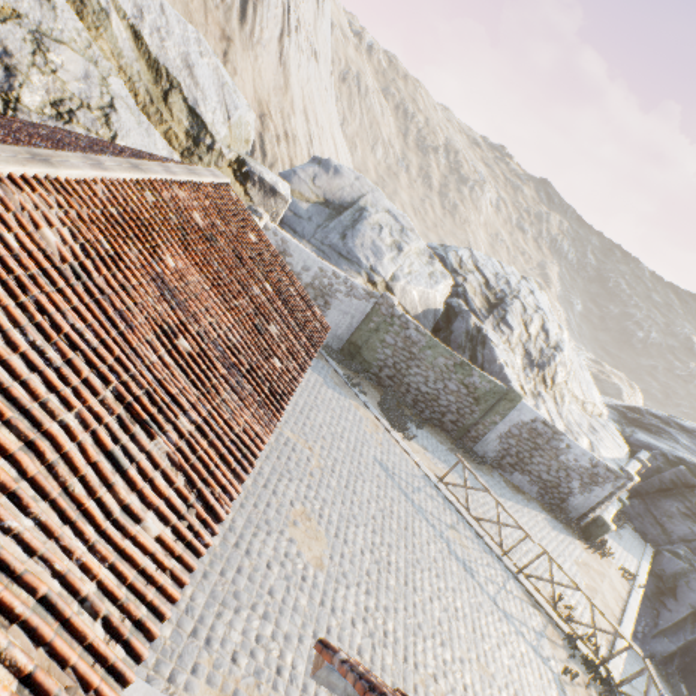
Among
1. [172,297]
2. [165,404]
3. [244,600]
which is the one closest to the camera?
[165,404]

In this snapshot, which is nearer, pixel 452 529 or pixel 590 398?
pixel 452 529

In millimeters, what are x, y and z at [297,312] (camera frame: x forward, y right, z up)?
(10460, -1145, 745)

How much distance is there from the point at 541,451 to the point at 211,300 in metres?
17.3

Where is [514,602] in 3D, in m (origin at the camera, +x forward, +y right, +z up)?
(13.18, 4.55, -7.08)

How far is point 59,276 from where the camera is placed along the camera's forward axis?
4725 mm

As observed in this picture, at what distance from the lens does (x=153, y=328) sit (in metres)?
5.58

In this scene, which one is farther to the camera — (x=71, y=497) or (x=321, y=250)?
(x=321, y=250)

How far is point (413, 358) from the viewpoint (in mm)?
19822

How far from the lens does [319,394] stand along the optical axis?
636 inches

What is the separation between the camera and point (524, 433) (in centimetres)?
2025

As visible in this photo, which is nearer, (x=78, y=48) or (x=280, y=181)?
(x=78, y=48)

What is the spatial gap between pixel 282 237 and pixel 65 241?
13163 millimetres

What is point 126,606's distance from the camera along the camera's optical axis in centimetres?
332

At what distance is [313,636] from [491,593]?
22.0ft

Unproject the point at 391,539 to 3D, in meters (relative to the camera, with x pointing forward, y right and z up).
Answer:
(11.94, 1.07, -4.90)

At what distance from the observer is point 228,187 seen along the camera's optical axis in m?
11.1

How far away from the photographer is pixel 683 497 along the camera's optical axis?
27314mm

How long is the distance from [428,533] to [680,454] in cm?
2390

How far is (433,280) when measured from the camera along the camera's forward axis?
2297 centimetres

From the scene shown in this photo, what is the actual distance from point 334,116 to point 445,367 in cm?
6755

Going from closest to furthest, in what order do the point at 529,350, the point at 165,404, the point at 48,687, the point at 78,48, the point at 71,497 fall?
the point at 48,687
the point at 71,497
the point at 165,404
the point at 78,48
the point at 529,350

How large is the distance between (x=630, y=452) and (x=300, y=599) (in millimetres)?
30307
